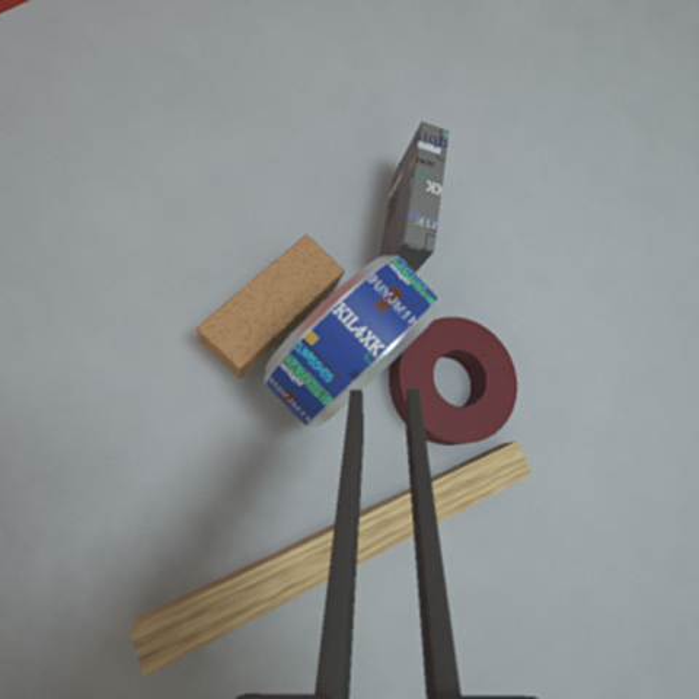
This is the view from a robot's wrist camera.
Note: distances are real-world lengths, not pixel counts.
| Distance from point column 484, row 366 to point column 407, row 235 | 8.6 centimeters |
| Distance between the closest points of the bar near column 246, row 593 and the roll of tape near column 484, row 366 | 0.9 centimeters |
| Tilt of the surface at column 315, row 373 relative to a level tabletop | 48° |
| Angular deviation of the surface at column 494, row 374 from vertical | 89° |
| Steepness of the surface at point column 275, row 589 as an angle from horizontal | 0° |
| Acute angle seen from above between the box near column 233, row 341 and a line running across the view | 48° |
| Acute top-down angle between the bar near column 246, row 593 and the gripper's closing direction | 23° |
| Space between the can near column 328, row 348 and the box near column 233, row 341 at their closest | 1.0 centimeters |
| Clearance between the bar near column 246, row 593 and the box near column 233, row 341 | 8.6 centimeters |
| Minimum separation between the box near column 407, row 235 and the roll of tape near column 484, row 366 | 2.7 centimeters |
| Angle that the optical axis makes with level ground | 70° |
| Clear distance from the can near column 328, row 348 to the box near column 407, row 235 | 1.1 centimeters |
